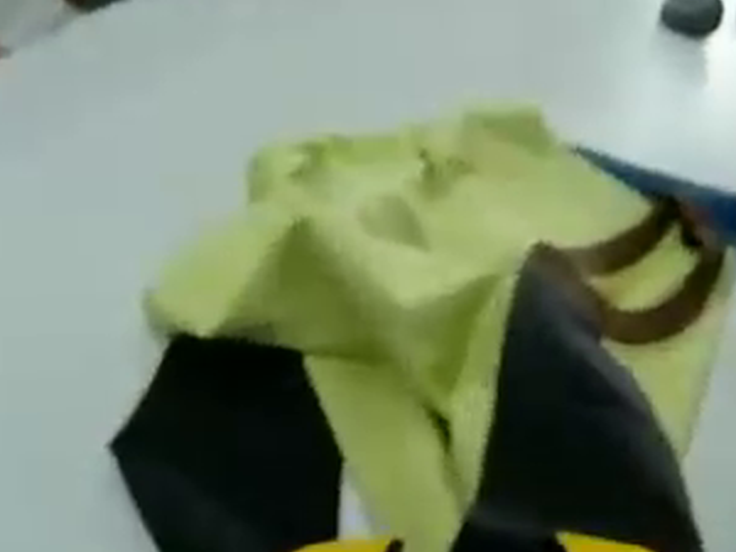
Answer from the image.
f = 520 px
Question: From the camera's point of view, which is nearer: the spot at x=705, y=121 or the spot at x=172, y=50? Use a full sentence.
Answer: In this photo, of the spot at x=705, y=121 and the spot at x=172, y=50, the one closer to the camera is the spot at x=705, y=121.

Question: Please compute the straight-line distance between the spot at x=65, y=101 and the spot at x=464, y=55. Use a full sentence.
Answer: A straight line from the spot at x=65, y=101 to the spot at x=464, y=55 would be 447 millimeters long.

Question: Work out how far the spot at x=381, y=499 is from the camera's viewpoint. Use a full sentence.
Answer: The distance between the lens and the spot at x=381, y=499 is 179 millimeters.

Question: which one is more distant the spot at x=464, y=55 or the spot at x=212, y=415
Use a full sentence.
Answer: Of the two, the spot at x=464, y=55 and the spot at x=212, y=415, the farther is the spot at x=464, y=55.

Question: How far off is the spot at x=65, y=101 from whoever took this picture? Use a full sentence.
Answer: The distance between the lens and the spot at x=65, y=101 is 499 millimeters.

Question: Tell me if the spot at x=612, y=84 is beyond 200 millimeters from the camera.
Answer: Yes.

